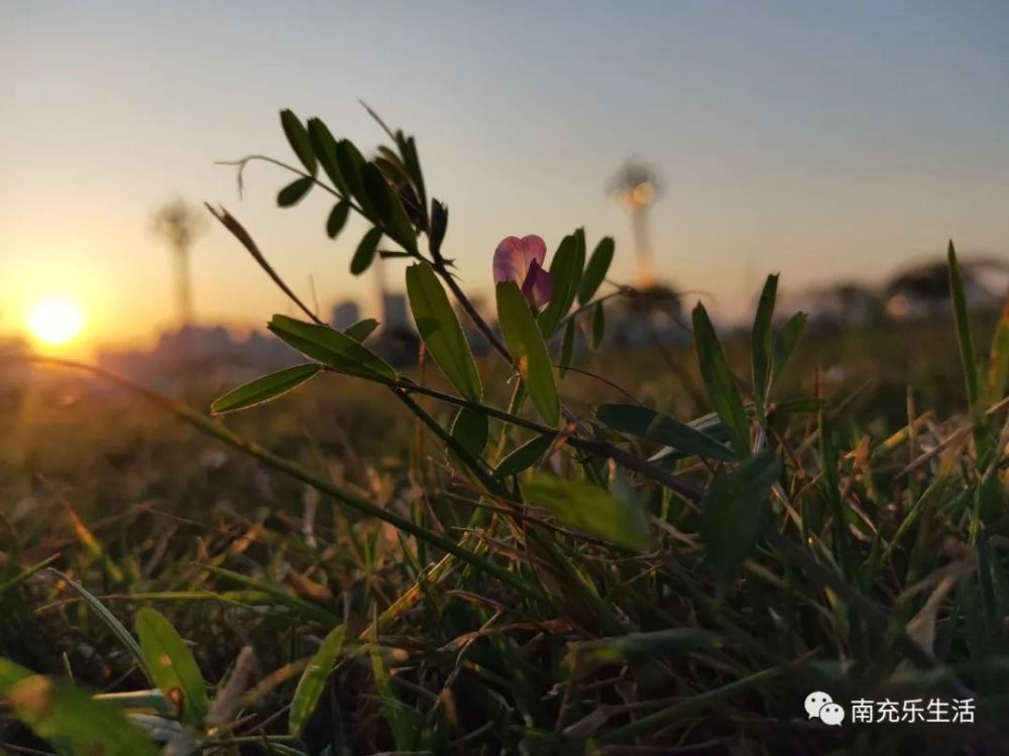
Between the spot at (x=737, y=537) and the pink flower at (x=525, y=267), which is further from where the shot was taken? The pink flower at (x=525, y=267).
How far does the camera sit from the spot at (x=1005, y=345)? About 32.3 centimetres.
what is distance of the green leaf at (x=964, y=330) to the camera About 32.9 centimetres.
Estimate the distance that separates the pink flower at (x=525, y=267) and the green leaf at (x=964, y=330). About 9.9 centimetres.
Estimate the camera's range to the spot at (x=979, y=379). About 33.2 centimetres.
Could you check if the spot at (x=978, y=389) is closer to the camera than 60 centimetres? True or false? True.
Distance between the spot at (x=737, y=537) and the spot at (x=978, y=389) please About 9.0 centimetres.
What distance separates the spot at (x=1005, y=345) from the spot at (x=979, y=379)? About 1.2 centimetres.
